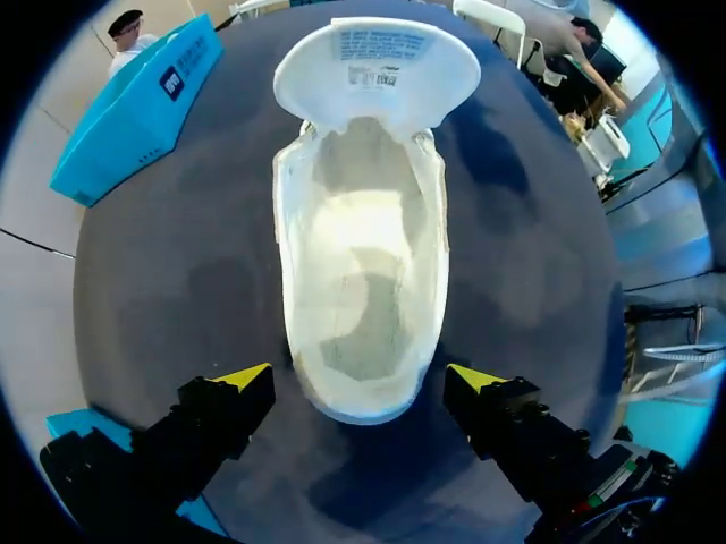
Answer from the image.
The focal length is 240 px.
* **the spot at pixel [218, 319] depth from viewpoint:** 8 inches.
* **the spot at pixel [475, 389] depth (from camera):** 3 inches.
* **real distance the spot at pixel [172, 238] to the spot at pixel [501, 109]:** 18 inches.
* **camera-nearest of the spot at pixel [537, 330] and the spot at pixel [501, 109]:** The spot at pixel [537, 330].
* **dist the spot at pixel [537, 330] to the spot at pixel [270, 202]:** 12 inches.
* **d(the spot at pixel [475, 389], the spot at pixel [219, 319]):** 8 inches.
